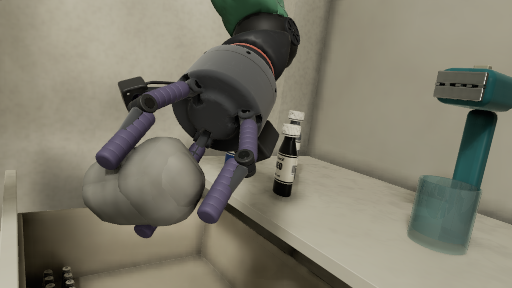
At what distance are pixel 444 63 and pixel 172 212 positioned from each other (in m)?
0.77

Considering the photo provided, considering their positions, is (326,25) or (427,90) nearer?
(427,90)

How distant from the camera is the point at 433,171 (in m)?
0.78

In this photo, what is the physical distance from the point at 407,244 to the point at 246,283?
0.35m

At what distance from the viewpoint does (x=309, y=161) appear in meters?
0.98

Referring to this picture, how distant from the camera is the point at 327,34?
1.05 meters

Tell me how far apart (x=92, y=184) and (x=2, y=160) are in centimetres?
83.1

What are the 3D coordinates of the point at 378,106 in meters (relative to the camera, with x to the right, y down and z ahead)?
(0.327, -0.100, 0.895)

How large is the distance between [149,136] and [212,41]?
14.66 inches

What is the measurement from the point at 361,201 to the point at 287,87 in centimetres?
46.9

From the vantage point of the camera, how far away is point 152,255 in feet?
2.57

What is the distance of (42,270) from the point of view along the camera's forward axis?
0.65m

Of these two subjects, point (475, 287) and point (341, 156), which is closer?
point (475, 287)

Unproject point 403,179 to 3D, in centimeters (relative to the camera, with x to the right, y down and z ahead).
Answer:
(36.7, 8.8, 83.4)

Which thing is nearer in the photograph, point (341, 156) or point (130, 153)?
point (130, 153)

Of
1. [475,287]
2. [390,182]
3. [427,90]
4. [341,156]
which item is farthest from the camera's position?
[341,156]

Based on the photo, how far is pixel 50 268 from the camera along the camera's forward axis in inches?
26.03

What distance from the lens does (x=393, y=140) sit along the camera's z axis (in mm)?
858

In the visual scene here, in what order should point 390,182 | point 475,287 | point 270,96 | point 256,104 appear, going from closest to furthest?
point 256,104
point 270,96
point 475,287
point 390,182

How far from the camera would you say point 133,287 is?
688mm

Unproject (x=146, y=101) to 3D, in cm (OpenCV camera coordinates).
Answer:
(-7.2, -2.8, 22.2)

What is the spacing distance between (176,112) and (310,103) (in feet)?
2.71

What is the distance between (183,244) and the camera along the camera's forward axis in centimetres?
82.5
